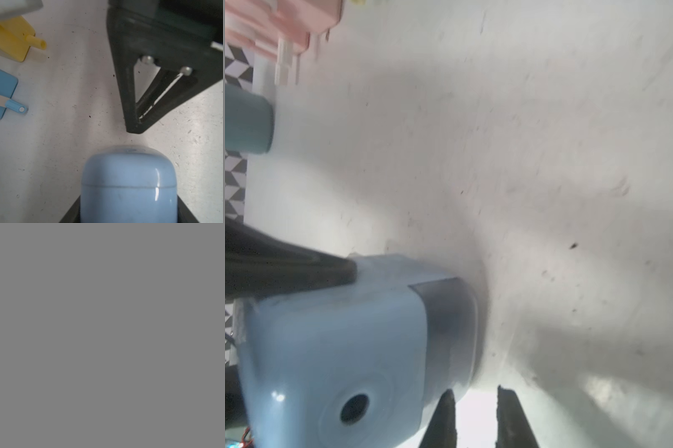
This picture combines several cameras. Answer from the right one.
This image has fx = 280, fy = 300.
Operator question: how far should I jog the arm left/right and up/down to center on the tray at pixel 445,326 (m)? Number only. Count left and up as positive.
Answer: [0.008, 0.011]
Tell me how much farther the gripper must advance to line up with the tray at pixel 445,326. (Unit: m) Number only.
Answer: 0.020
